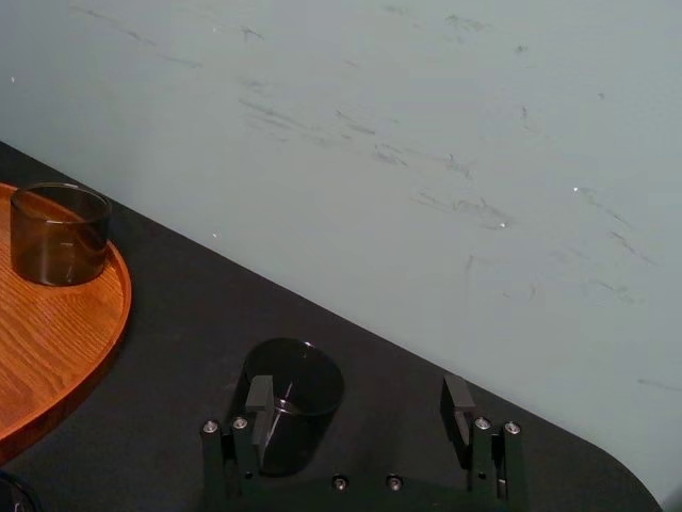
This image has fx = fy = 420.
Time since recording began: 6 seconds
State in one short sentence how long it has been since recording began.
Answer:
It has been 6 seconds since recording began.
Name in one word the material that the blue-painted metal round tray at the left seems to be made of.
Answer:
Wood
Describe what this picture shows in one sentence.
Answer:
A gripper is positioned over a black surface with a dark glass near one of its fingers, while a round tray holding another tinted glass sits to the left and a scuffed pale surface lies beyond.
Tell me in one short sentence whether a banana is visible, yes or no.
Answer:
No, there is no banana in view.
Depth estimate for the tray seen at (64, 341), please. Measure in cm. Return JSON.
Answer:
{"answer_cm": 29.0}
